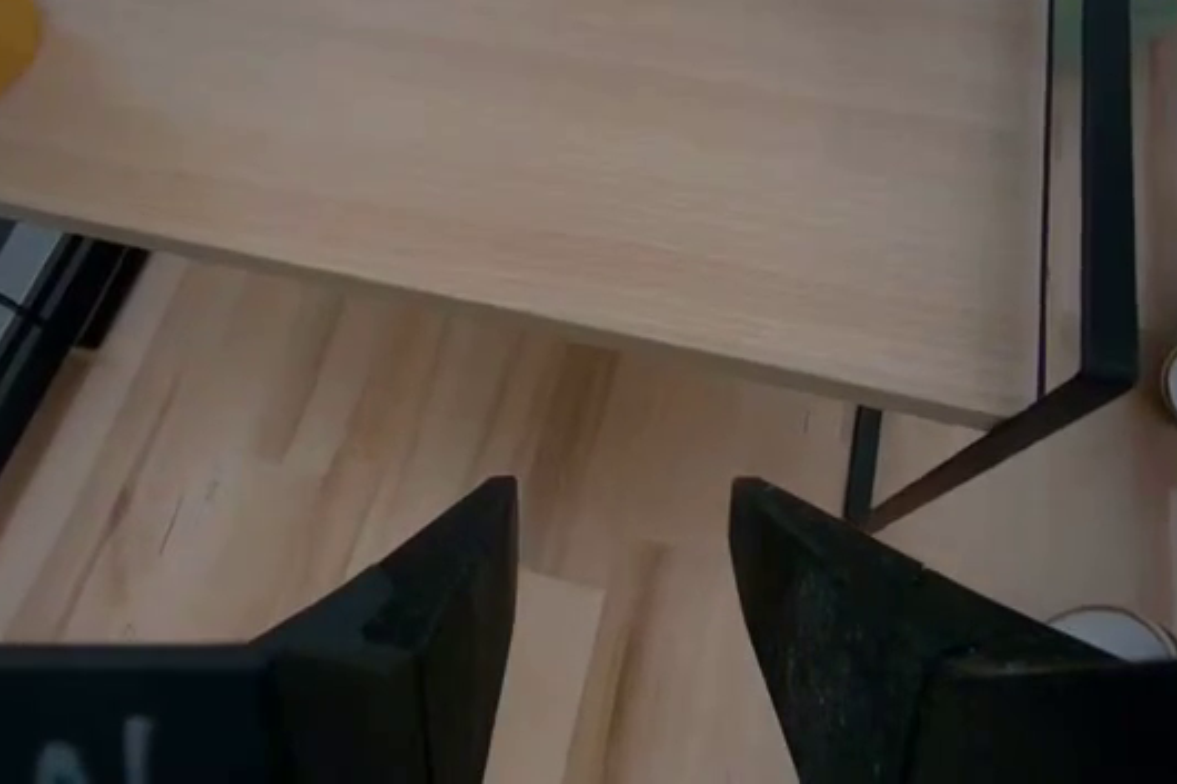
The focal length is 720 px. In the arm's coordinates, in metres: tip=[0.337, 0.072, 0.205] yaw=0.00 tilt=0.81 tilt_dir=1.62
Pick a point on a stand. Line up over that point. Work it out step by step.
Stand: pixel (520, 185)
Where the gripper would land: (627, 662)
Offset right in the picture ≈ -0.029 m
Offset up in the picture ≈ 0.119 m
Picture right, in the arm's axes = (cos(yaw), sin(yaw)) = (cos(0.00), sin(0.00)) = (1.000, 0.000)
Picture up, in the arm's axes = (-sin(yaw), cos(yaw)) = (0.000, 1.000)
Move = offset right × picture right + offset up × picture up = -0.029 × (1.000, 0.000) + 0.119 × (0.000, 1.000) = (-0.029, 0.119) m
Target = tip + move = (0.337, 0.072) + (-0.029, 0.119) = (0.308, 0.191) m
Length of the move = √((-0.029)² + 0.119²) = 0.122 m
Lined up before the move (within 0.02 m)? 0.122 ≥ 0.02, so no
